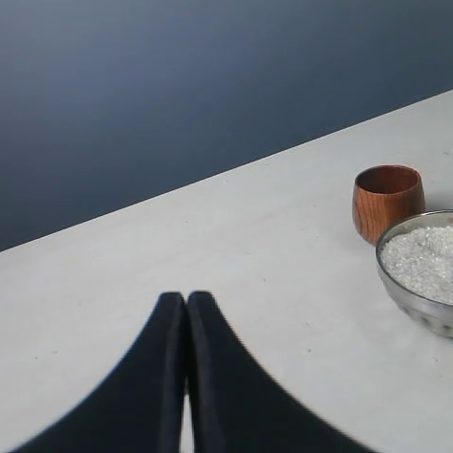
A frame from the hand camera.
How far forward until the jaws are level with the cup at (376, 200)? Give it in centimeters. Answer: Around 38.1 centimeters to go.
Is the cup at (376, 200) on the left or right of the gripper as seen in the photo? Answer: From what I can see, right.
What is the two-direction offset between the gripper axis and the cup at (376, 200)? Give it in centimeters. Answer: You'd move 21.1 centimeters right and 10.6 centimeters down.
